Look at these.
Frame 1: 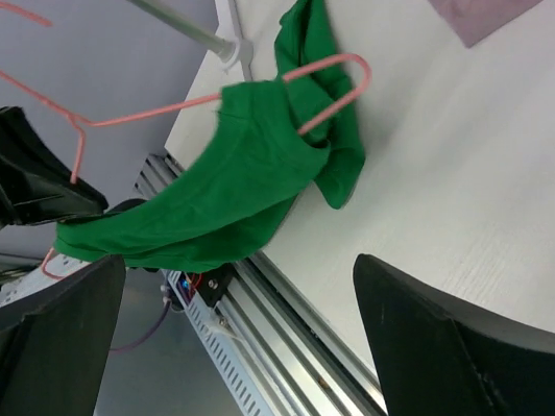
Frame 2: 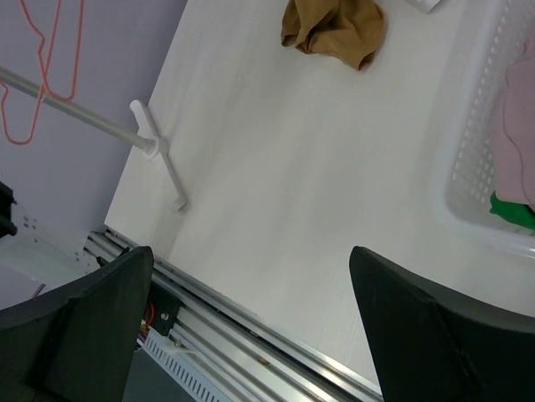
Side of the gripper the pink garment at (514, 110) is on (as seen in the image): right
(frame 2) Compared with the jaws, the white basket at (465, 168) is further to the right in the image.
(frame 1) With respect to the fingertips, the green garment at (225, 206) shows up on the left side of the frame.
